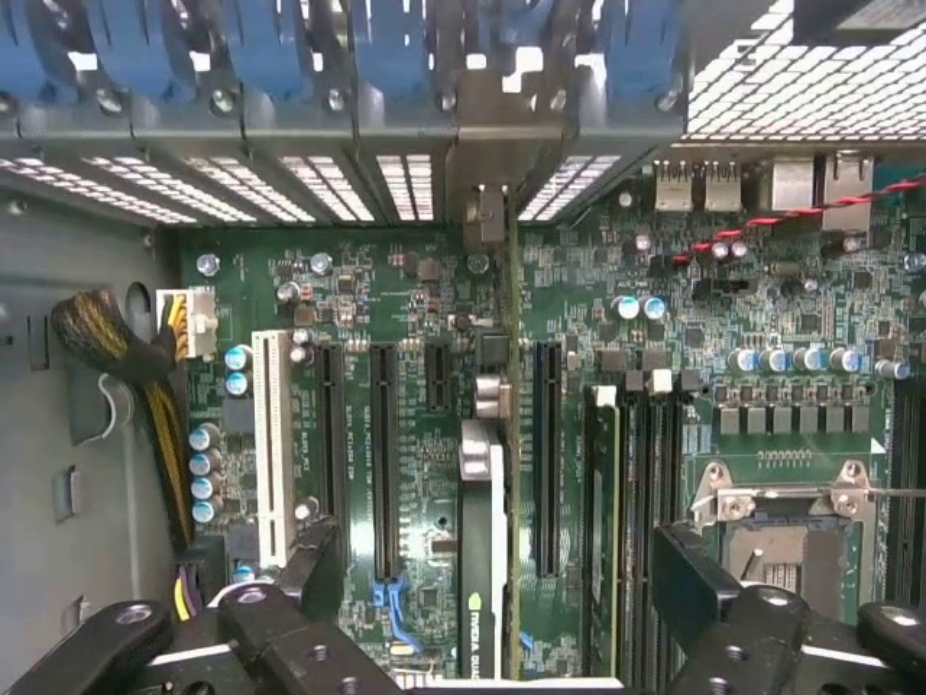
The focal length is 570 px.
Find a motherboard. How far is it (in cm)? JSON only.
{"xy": [497, 413], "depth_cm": 16.0}
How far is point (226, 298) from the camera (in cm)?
21.2
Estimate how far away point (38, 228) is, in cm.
14.6
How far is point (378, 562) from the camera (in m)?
0.218
